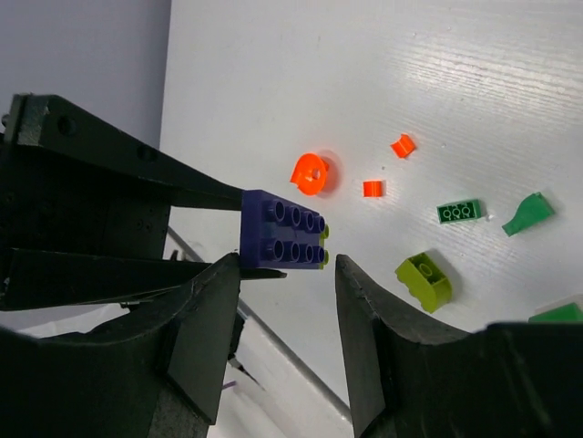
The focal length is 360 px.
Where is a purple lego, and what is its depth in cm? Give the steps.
Position in the image: (280, 230)
Edge pixels: (281, 268), (283, 199)
Size in the image = √((283 − 281)² + (268 − 199)²) = 69 px
Physical size ≈ 3.0 cm
Distance from the camera = focal length × physical size ÷ size in the image = 360 × 3.0 ÷ 69 = 15.7 cm
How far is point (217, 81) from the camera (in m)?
0.541
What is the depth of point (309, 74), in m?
0.407
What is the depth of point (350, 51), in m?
0.364
